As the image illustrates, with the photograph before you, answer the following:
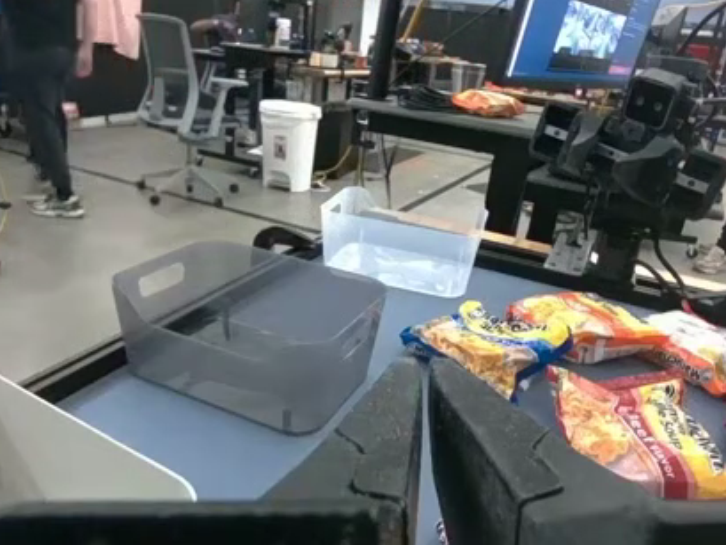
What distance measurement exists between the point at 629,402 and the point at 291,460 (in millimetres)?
246

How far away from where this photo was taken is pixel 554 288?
741 millimetres

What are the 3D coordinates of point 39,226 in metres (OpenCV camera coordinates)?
(-1.750, -0.250, 3.131)

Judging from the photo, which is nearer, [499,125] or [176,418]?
[176,418]

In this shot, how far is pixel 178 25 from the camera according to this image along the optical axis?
3.451m

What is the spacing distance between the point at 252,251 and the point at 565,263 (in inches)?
17.28

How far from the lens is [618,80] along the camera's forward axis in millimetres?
1328

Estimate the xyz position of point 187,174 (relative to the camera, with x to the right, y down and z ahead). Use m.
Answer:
(-1.221, -0.678, 4.026)

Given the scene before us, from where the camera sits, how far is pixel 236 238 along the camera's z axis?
323.5 cm

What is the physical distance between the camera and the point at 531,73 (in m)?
1.027

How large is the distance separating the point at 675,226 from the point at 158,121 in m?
3.482

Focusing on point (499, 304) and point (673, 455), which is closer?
point (673, 455)

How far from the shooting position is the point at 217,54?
3.887m

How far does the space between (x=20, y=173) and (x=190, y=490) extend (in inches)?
170.90

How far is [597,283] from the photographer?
0.733 metres

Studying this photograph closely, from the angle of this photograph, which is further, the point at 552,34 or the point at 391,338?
the point at 552,34

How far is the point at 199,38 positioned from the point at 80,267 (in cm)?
230.3

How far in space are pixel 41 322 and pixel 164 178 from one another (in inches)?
85.34

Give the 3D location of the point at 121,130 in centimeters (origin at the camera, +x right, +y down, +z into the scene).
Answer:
(-233.2, -137.2, 559.8)

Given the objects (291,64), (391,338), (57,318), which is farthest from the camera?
(291,64)

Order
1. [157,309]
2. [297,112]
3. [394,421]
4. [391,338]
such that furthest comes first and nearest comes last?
[297,112]
[391,338]
[157,309]
[394,421]

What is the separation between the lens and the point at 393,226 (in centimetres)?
66.3

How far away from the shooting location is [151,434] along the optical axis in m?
0.407
